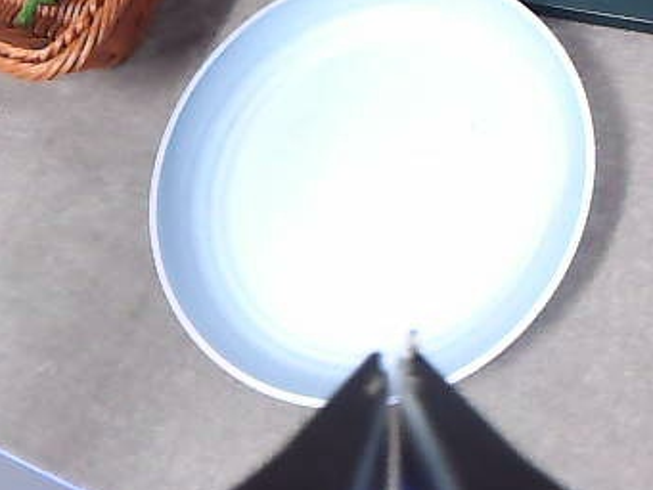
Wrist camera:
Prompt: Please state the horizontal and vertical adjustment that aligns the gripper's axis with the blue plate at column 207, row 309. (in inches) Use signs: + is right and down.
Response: (-3.4, 4.5)

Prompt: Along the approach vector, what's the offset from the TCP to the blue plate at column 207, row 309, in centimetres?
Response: 24.7

